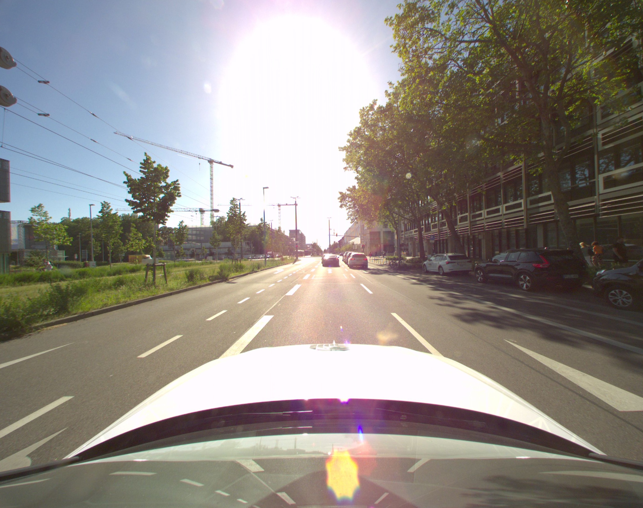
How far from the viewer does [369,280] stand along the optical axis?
13.3 m

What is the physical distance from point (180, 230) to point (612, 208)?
38487 mm

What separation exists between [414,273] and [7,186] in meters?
46.4

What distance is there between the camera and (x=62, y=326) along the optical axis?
522cm

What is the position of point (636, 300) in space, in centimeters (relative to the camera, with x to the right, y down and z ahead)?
(740, 113, 574)

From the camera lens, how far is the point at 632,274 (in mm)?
5719

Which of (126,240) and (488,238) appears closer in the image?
(488,238)

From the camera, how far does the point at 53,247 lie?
2843 cm

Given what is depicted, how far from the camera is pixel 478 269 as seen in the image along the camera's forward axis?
12114mm

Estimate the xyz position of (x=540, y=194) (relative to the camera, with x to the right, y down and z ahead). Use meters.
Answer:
(16.10, -4.28, 18.06)

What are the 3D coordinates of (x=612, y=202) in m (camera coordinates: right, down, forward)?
(17.13, -2.96, 14.39)

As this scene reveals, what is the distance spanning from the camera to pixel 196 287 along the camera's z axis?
35.5ft

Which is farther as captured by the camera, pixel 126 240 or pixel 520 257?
pixel 126 240

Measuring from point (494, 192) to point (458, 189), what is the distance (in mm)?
19558

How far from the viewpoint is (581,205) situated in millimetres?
15196

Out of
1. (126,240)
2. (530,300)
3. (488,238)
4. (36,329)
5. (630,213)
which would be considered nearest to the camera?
(36,329)

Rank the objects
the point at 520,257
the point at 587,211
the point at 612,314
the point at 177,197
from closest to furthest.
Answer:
the point at 612,314
the point at 177,197
the point at 520,257
the point at 587,211

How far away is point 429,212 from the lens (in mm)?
32613

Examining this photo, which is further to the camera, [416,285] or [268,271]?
[268,271]

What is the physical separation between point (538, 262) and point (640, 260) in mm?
3171

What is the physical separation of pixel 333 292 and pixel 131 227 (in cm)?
4609

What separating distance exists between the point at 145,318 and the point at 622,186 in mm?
22324

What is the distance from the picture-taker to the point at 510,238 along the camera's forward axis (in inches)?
1049
